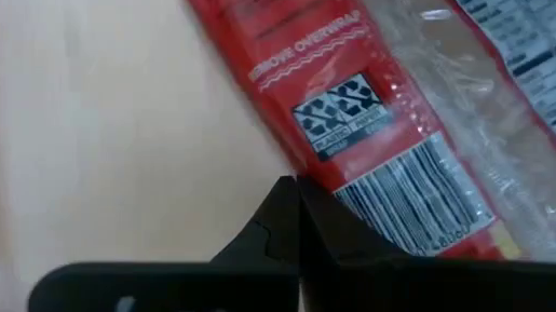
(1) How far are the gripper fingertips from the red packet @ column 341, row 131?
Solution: Approx. 2.4 cm.
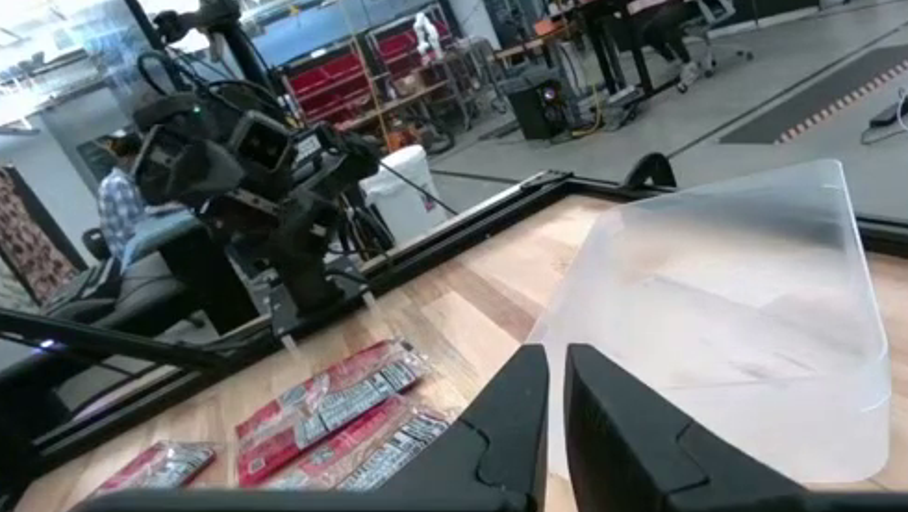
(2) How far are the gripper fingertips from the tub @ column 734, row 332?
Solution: Approx. 32.2 cm.
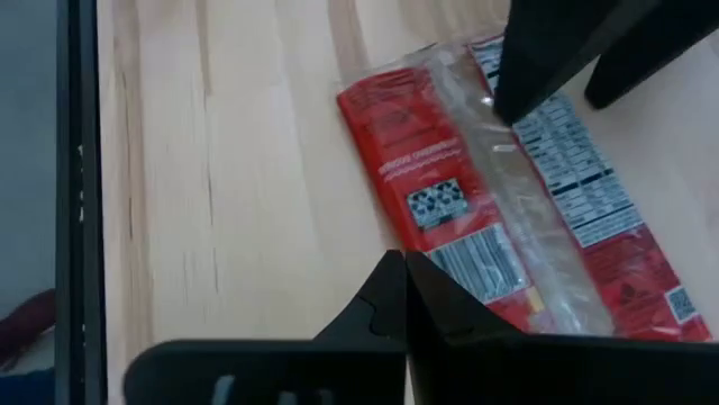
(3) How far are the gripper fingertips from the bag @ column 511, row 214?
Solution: Approx. 8.3 cm.
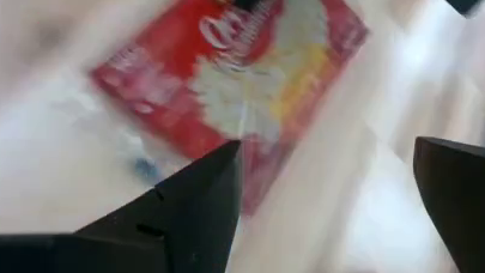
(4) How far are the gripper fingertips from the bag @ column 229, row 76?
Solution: Approx. 12.3 cm.
